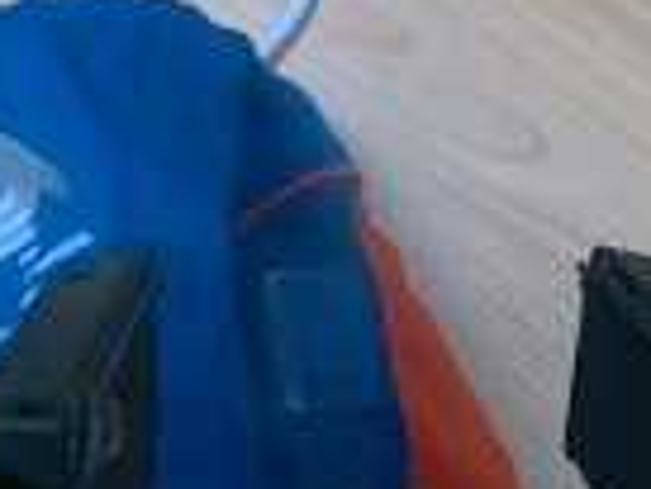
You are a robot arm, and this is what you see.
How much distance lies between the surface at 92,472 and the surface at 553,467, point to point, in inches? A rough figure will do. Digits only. 6
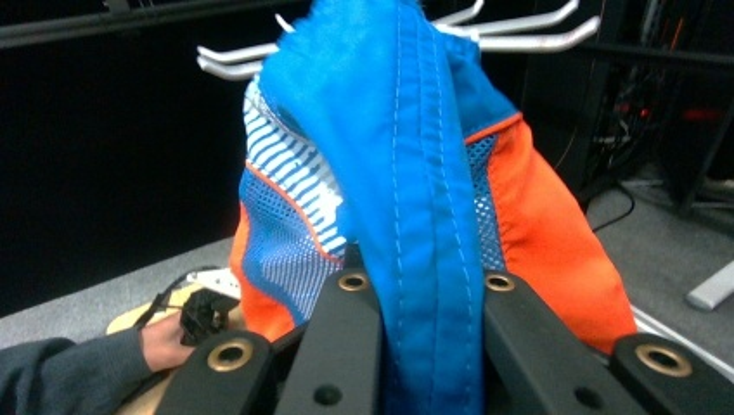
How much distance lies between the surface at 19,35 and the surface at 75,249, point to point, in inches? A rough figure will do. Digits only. 29
